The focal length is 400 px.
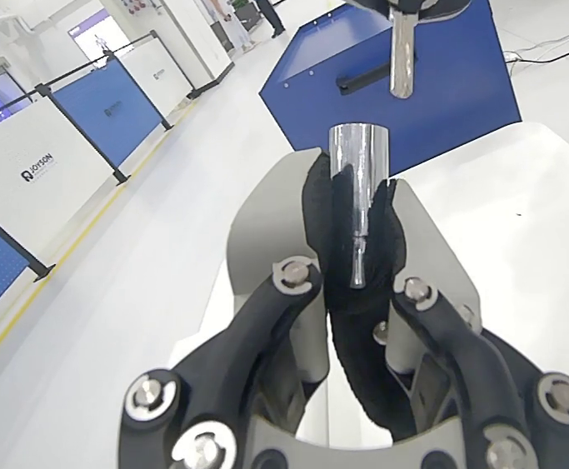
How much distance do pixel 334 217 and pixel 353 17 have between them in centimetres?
96.3

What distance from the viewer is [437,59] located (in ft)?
1.947

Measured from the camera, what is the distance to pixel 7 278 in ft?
10.657

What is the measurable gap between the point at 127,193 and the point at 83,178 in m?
0.463

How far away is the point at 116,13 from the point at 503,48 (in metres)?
5.322

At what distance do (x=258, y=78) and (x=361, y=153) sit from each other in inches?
216.05

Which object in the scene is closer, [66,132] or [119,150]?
[66,132]

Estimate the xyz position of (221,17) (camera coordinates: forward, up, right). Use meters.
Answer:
(7.060, 3.903, -1.172)

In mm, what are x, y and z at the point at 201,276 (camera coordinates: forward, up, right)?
(2070, -202, -397)

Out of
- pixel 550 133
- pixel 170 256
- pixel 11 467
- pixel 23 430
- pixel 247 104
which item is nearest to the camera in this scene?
pixel 550 133

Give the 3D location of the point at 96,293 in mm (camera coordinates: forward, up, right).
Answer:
(2616, -342, -1103)

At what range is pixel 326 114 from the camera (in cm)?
68.8

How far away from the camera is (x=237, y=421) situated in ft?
0.231

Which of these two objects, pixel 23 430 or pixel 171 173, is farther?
pixel 171 173

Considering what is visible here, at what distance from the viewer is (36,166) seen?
146.98 inches

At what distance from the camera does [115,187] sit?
4508 millimetres

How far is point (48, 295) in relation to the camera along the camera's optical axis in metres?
3.045

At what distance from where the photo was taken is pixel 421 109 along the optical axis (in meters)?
0.647

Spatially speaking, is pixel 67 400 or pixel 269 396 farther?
pixel 67 400

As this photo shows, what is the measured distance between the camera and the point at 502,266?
0.409 meters

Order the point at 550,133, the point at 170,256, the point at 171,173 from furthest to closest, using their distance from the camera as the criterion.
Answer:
1. the point at 171,173
2. the point at 170,256
3. the point at 550,133

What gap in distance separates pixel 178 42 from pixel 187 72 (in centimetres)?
48.5

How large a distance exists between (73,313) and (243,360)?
278.9 cm
